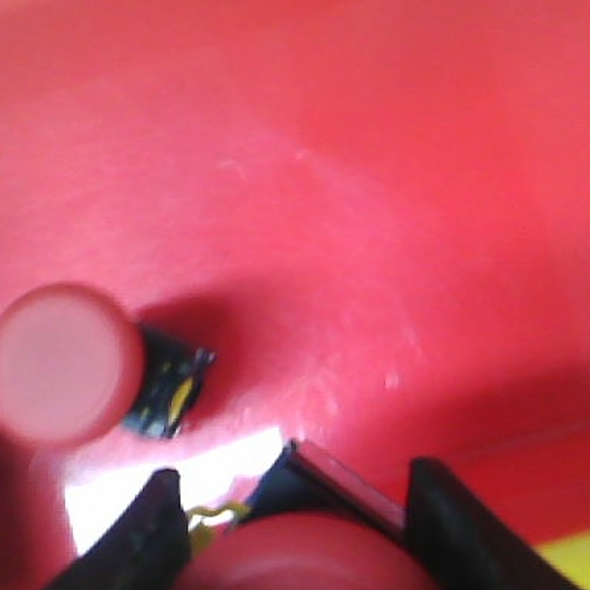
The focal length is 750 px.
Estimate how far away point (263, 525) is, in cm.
9.3
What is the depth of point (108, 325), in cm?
17.4
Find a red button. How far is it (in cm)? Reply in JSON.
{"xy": [64, 355], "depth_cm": 17.4}
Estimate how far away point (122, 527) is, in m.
0.09
